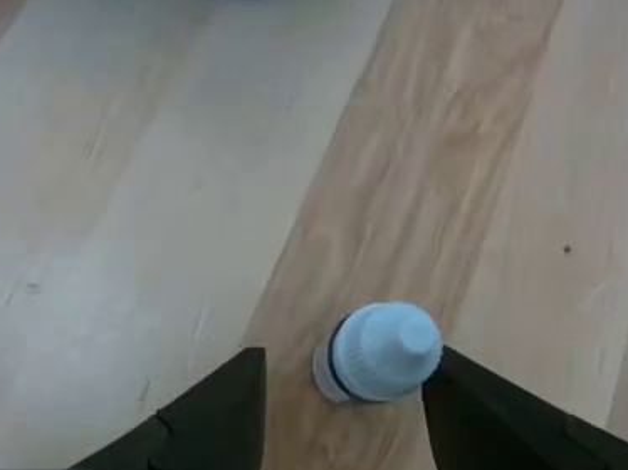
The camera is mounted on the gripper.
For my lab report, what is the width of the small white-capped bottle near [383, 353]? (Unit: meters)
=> Edge to edge, the small white-capped bottle near [383, 353] spans 0.019 m.
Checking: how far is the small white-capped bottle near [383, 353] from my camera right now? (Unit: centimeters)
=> The camera sees the small white-capped bottle near [383, 353] at a depth of 9.8 cm.
